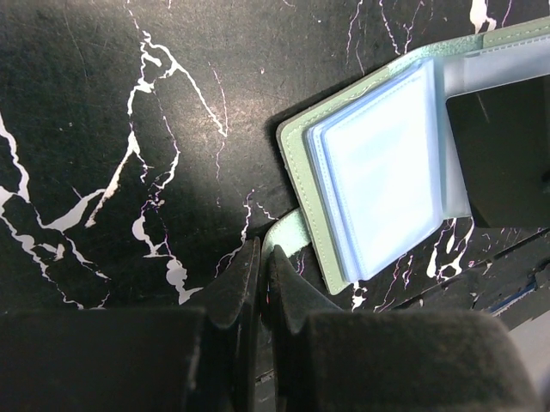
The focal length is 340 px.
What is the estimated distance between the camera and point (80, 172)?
10.8 cm

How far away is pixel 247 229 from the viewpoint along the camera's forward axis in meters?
0.147

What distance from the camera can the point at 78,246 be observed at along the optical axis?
0.118m

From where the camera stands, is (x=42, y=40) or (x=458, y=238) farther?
(x=458, y=238)

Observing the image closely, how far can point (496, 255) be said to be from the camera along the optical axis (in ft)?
0.875

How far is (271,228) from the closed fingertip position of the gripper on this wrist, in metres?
0.010

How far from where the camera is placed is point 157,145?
0.379 ft

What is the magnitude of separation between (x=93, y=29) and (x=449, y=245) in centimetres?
23.0

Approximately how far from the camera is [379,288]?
0.211 metres

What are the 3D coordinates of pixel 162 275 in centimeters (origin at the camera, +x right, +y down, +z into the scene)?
(-4.3, 2.8, 13.8)

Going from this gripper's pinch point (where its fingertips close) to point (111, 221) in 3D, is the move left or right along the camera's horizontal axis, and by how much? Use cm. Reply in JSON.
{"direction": "left", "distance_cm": 5.4}

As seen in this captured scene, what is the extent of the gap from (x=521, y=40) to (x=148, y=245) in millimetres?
171

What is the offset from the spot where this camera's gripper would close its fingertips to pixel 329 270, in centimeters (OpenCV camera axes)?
(3.3, 1.3, 2.2)

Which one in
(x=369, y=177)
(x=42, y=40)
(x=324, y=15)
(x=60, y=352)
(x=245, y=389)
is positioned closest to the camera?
(x=60, y=352)

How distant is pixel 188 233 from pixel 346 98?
3.30 inches

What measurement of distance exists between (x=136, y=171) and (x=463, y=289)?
265 mm

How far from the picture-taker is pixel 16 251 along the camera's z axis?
109 millimetres

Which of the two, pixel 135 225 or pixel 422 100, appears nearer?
pixel 135 225

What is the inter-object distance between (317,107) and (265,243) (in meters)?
0.062

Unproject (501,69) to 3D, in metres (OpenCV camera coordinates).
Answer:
(0.099, -0.059, 0.141)

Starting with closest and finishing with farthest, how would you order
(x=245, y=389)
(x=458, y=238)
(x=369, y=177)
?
1. (x=245, y=389)
2. (x=369, y=177)
3. (x=458, y=238)

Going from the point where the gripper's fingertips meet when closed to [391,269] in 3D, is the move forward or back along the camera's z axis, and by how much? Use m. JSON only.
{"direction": "forward", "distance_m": 0.059}

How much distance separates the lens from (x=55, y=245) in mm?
114

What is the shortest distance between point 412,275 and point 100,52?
0.691 feet

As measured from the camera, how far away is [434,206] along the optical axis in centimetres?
18.8

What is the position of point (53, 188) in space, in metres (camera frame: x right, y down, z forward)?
(-0.069, -0.006, 0.107)

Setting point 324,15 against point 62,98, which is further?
point 324,15
